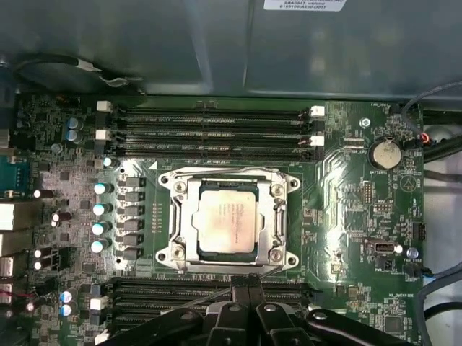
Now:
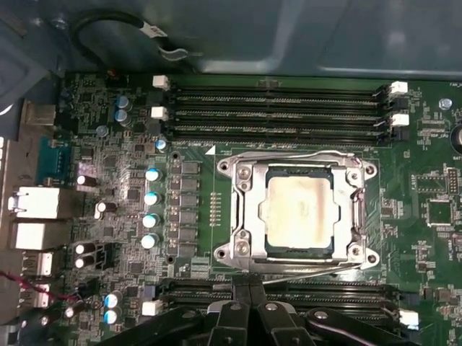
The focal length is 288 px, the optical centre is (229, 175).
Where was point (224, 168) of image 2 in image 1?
[165, 181]
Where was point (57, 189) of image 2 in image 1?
[12, 205]
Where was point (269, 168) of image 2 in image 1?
[203, 182]
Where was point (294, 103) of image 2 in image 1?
[228, 123]
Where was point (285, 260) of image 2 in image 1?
[215, 263]
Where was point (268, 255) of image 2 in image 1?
[200, 258]
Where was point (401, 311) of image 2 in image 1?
[309, 306]
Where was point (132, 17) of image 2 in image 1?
[67, 58]
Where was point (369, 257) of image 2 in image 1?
[290, 260]
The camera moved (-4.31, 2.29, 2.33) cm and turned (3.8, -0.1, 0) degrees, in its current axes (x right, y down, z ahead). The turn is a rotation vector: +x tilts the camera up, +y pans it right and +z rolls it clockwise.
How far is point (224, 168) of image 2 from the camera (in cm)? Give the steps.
Same point in image 1: (165, 181)
Lens distortion: small
Corrected for the turn = (165, 181) rotated by (-3.8, 0.1, 0) degrees = (165, 200)
Shift in x = 165 - 224 = -59 px
Pixels from centre = 165 - 229 = -64 px
Depth = (focal length * move right - pixels from centre * move ahead) / shift = (288 * (-4.31) - (-64) * 2.33) / (-59) = (-1241.28 - (-149.12)) / (-59) = -1092.16 / (-59) = 18.5 cm
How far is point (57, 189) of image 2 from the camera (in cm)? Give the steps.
Same point in image 1: (12, 205)
Lens distortion: small
Corrected for the turn = (12, 205) rotated by (-3.8, 0.1, 0) degrees = (11, 224)
Shift in x = 11 - 57 = -46 px
Pixels from centre = 11 - 229 = -218 px
Depth = (focal length * move right - pixels from centre * move ahead) / shift = (288 * (-4.31) - (-218) * 2.33) / (-46) = (-1241.28 - (-507.94)) / (-46) = -733.34 / (-46) = 15.9 cm
